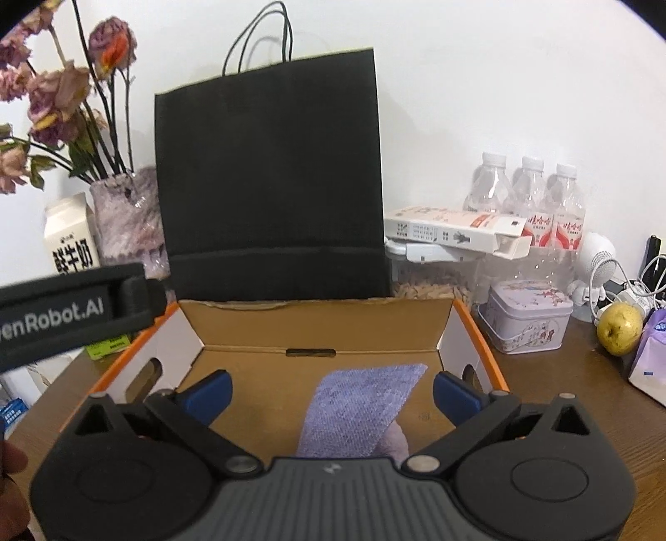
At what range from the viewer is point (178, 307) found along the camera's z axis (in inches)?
13.27

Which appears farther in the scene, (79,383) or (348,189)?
(79,383)

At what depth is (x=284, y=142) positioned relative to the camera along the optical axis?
265 mm

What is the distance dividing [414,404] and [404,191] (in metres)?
0.27

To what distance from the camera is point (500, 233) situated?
0.842ft

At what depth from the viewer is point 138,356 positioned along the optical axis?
25.9 cm

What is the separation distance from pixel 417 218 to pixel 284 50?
10.95 inches

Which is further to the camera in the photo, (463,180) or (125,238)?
(463,180)

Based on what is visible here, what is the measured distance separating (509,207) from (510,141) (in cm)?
9.5

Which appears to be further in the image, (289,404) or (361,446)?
(289,404)

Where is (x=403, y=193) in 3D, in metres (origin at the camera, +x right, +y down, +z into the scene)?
(0.091, -0.140, 0.385)

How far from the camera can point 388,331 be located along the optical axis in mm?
332

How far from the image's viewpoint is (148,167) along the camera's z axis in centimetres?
29.4

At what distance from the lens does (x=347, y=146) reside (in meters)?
0.26

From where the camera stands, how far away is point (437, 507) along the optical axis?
0.04 meters

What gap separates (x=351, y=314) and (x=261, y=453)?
167mm

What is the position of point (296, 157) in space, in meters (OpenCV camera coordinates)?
(-0.036, -0.135, 0.270)

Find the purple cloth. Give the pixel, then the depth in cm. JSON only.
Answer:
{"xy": [362, 410], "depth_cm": 19.2}
